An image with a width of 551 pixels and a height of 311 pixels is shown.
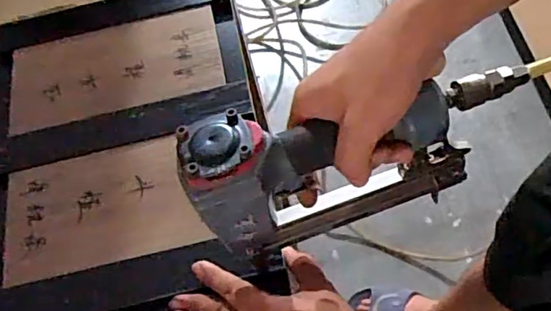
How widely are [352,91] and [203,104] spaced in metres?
0.283

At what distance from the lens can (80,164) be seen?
0.604m

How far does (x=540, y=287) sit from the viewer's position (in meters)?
0.547

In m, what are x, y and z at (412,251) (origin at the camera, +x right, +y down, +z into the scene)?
(0.331, 0.231, 1.333)

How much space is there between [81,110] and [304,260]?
311 mm

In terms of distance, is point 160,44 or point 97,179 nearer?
point 97,179

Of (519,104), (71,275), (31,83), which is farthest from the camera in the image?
(519,104)

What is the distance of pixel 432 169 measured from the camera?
48.2 cm

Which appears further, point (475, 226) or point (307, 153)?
point (475, 226)

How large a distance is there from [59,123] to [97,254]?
17.2 centimetres

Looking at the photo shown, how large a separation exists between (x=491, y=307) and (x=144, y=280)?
2.397 feet

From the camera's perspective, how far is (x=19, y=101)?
0.655m

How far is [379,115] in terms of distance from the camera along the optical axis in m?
0.373

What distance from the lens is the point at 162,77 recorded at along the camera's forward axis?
25.57 inches

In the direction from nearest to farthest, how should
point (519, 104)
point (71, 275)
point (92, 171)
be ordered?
1. point (71, 275)
2. point (92, 171)
3. point (519, 104)

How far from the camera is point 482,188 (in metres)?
1.408

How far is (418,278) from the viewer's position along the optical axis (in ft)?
4.620

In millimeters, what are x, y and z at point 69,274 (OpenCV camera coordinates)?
(-198, 114, 539)

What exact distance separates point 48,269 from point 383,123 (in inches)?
14.25

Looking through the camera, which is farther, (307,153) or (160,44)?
(160,44)

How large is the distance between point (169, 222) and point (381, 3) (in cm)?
139.3

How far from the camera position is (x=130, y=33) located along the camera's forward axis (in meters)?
0.692

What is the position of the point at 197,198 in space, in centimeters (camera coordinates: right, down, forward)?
(-5.2, 2.9, 37.5)
